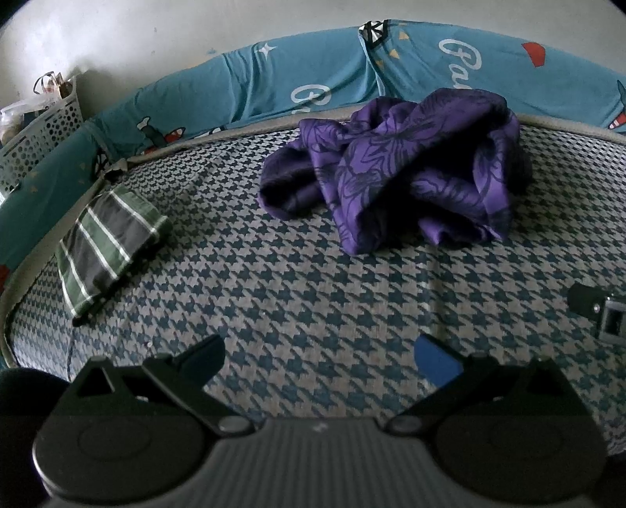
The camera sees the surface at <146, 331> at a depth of 0.26 m.
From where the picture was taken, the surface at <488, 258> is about 0.24 m away.
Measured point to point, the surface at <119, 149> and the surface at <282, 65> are 0.47 m apart.
